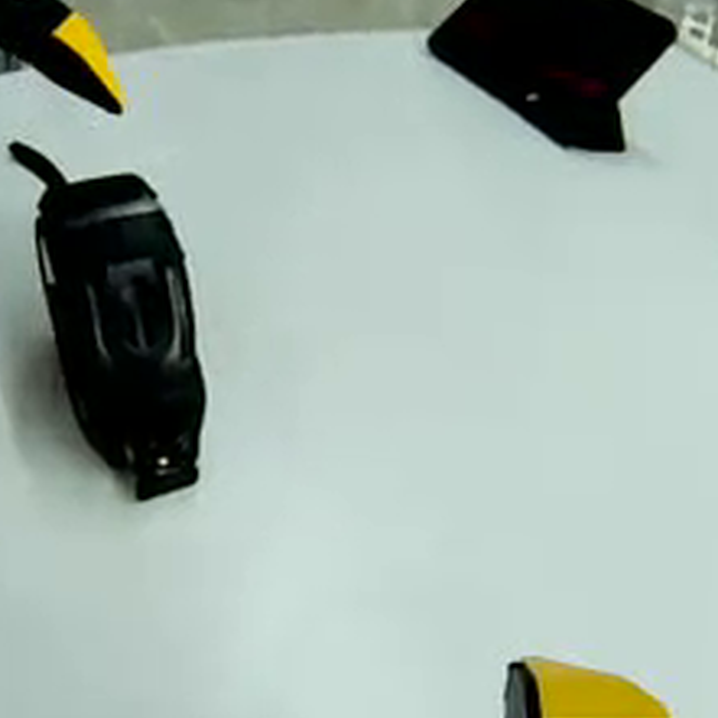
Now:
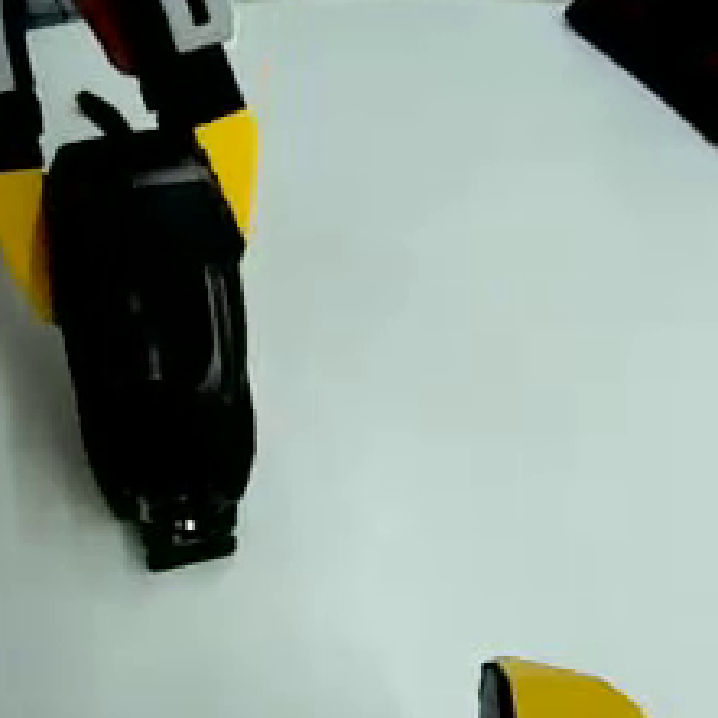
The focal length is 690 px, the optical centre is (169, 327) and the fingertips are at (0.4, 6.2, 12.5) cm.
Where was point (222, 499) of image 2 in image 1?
[185, 440]
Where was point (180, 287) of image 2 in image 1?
[147, 286]
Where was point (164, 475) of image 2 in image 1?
[148, 429]
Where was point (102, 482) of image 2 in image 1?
[95, 445]
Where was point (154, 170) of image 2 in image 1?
[110, 207]
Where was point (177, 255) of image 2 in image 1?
[140, 264]
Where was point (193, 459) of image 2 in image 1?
[169, 414]
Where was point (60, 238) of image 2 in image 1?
[57, 258]
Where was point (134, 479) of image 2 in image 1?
[125, 435]
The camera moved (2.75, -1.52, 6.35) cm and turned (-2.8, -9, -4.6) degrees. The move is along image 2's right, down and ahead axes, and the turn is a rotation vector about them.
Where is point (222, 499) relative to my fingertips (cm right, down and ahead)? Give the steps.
Match in image 1: (185, 440)
Lens distortion: small
With the camera's turn undone = (185, 440) rotated by (2.8, 9, 4.6) degrees = (286, 412)
Parallax in y = 412 − 499 = -87 px
Pixels from centre = 412 − 327 = 85 px
Depth = (focal length × move down − pixels from centre × move ahead) / parallax = (690 × (-1.52) − 85 × 6.35) / (-87) = (-1048.8 − 539.75) / (-87) = -1588.55 / (-87) = 18.3 cm
Right of the camera = (x − centre x) × depth / focal length = (222 − 169) × 18.3 / 690 = 1.4 cm
Down from the camera = (y − centre y) × depth / focal length = (499 − 327) × 18.3 / 690 = 4.6 cm
From the fingertips = (right, down, depth) − fingertips = (1.4, 4.6, 18.3) − (0.4, 6.2, 12.5) = (1.0, -1.6, 5.8) cm
Between the fingers? no
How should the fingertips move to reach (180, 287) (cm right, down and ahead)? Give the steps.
Match in image 1: (147, 286)
Lens distortion: small
With the camera's turn undone = (147, 286) rotated by (2.8, 9, 4.6) degrees = (261, 254)
Parallax in x = 261 − 180 = 81 px
Pixels from centre = 261 − 169 = 92 px
Depth = (focal length × move right − pixels from centre × move ahead) / parallax = (690 × 2.75 − 92 × 6.35) / 81 = (1897.5 − 584.2) / 81 = 1313.3 / 81 = 16.2 cm
Right of the camera = (x − centre x) × depth / focal length = (180 − 169) × 16.2 / 690 = 0.3 cm
Down from the camera = (y − centre y) × depth / focal length = (287 − 327) × 16.2 / 690 = -0.9 cm
From the fingertips = (right, down, depth) − fingertips = (0.3, -0.9, 16.2) − (0.4, 6.2, 12.5) = (-0.1, -7.1, 3.7) cm
Between the fingers? no
